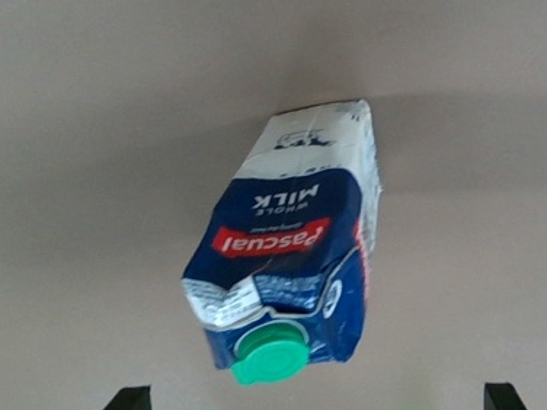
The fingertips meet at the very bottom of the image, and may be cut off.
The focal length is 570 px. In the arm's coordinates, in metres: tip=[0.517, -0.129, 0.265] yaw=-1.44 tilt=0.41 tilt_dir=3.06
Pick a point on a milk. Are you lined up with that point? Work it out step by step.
Milk: pixel (293, 253)
Where the gripper would land: (369, 84)
Offset right in the picture ≈ -0.023 m
Offset up in the picture ≈ -0.015 m
Picture right, in the arm's axes = (cos(yaw), sin(yaw)) = (cos(-1.44), sin(-1.44)) = (0.130, -0.991)
Picture up, in the arm's axes = (-sin(yaw), cos(yaw)) = (0.991, 0.130)
Move = offset right · picture right + offset up · picture up = -0.023 · (0.130, -0.991) + (-0.015) · (0.991, 0.130) = (-0.018, 0.021) m
Goal = tip + move = (0.517, -0.129) + (-0.018, 0.021) = (0.499, -0.108) m
Length of the move = √((-0.018)² + 0.021²) = 0.028 m
Lined up (within 0.02 m)? 0.028 ≥ 0.02, so no
